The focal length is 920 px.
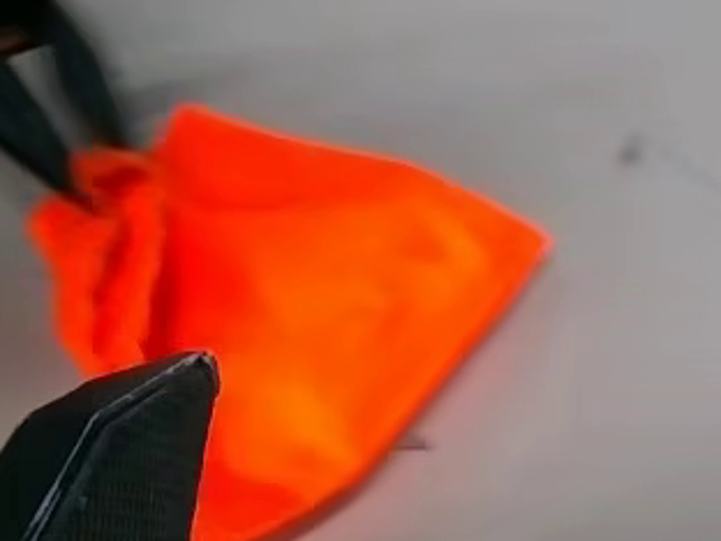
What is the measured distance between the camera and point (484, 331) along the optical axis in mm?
303

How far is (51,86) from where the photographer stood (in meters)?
0.339

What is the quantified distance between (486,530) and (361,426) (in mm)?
44

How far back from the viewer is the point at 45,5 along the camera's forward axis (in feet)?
1.082

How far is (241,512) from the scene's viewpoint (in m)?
0.235

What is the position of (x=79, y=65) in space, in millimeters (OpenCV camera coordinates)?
(-98, -72, 336)

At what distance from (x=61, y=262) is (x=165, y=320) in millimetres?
40

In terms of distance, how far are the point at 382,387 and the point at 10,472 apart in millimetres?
195

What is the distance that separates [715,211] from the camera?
372 millimetres

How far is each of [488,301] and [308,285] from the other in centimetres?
6.0

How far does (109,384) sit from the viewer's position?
8.6 centimetres

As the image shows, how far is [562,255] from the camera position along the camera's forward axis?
34.2 cm

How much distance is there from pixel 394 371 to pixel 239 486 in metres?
0.057

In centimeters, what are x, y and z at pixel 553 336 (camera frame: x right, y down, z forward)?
(6.7, 2.3, 30.8)

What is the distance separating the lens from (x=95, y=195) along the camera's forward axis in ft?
1.030

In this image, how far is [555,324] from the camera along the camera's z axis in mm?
313

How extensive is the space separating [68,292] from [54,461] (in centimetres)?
22.1

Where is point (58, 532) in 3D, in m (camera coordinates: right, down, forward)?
(-0.022, 0.019, 0.067)
